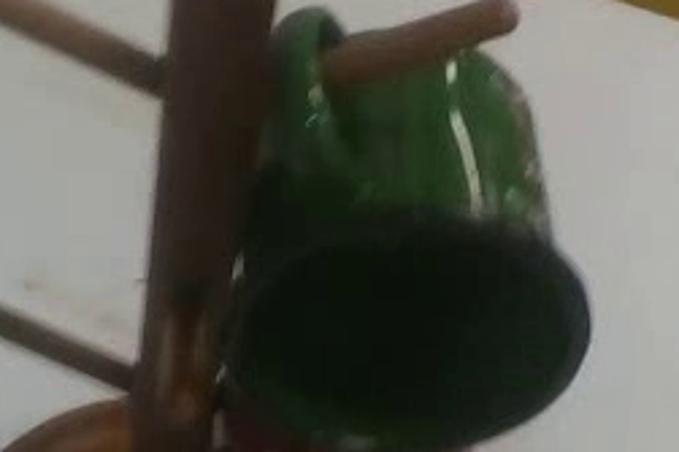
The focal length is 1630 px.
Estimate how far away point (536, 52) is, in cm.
79.8
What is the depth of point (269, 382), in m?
0.414
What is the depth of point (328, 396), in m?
0.424
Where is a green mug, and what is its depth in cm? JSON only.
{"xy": [415, 315], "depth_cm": 43.9}
